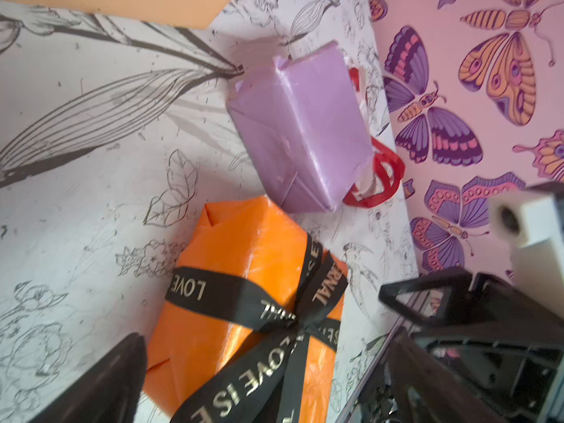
Q1. how much to move the arm left or right and up or down so it lines up with the black lettered ribbon
A1. 1.4 cm left, 6.9 cm down

Q2. Distance from the jaw tips to the lilac gift box at pixel (291, 106) along the approach axis?
A2. roughly 18.1 cm

Q3. Should the end effector go left or right so it's aligned with the orange gift box at pixel (220, 364)?
A3. left

Q4. Would the gripper have to move left or right to meet the lilac gift box at pixel (291, 106)?
A4. right

